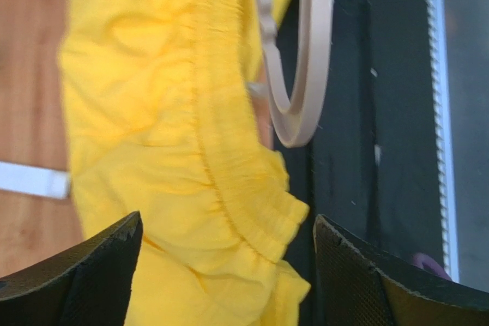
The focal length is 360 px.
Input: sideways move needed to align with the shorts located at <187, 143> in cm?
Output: 3.8 to the left
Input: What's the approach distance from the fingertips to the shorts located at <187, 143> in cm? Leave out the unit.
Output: 14.2
